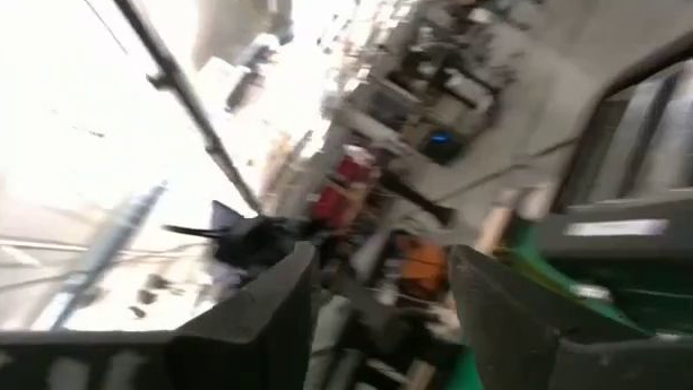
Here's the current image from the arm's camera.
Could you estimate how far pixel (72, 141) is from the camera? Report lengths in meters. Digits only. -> 2.75
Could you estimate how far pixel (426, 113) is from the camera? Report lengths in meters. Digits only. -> 4.16
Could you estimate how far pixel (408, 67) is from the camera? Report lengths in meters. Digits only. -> 4.15
